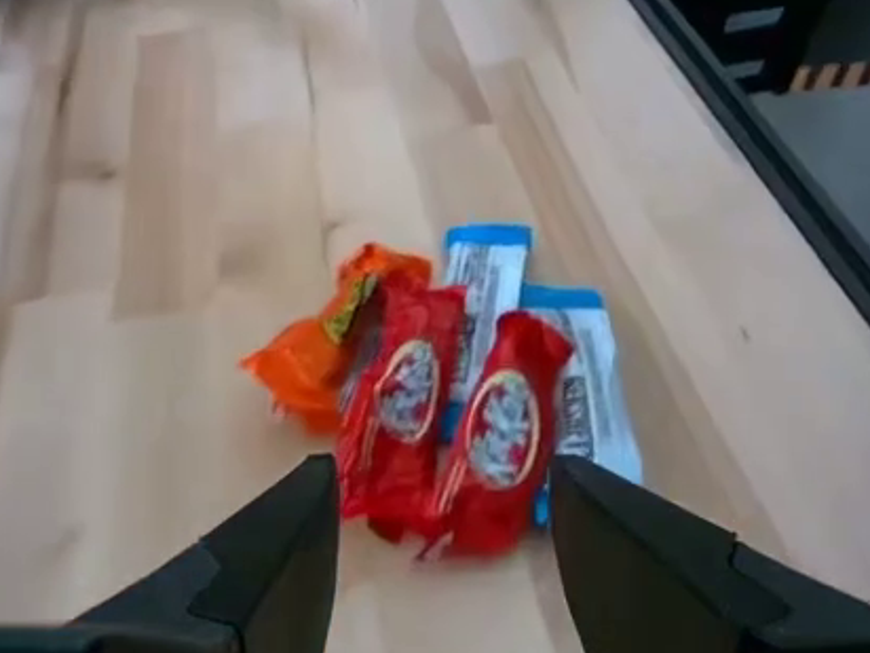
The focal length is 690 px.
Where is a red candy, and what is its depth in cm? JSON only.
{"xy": [493, 480], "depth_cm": 19.6}
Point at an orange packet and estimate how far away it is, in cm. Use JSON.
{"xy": [300, 366], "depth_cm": 22.8}
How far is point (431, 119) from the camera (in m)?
0.330
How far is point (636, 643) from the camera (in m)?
0.077
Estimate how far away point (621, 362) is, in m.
0.241
